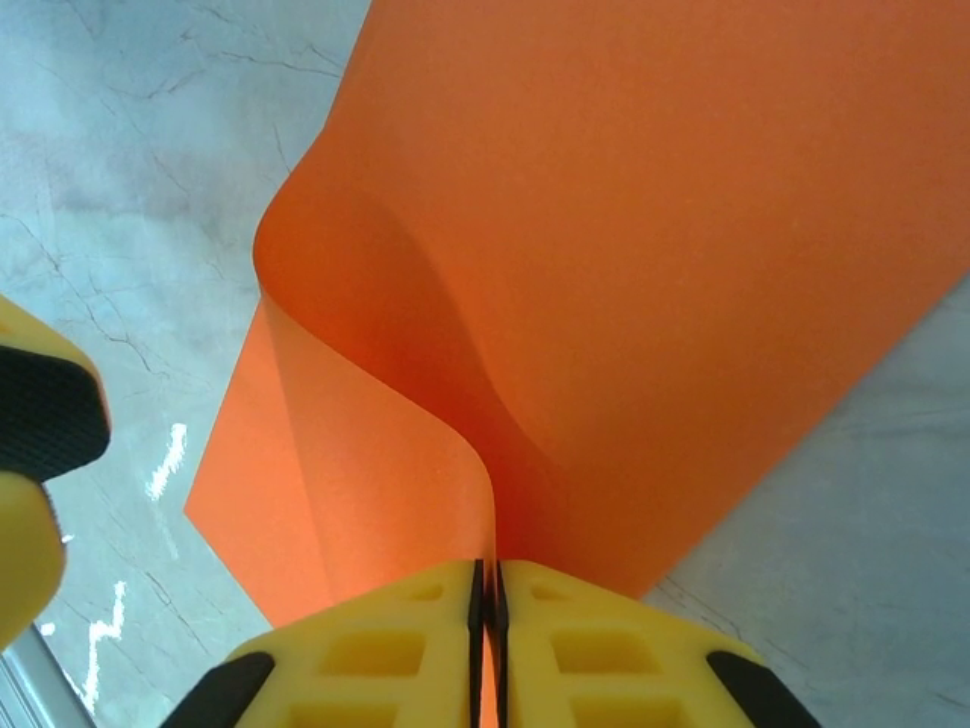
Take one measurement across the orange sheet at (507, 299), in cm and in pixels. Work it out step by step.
Physical size ≈ 11.5 cm
Endpoints: (265, 299), (937, 299)
Size in the image = 937 − 265 = 672 px
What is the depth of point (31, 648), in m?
0.244
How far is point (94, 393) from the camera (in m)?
0.081
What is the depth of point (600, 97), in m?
0.084
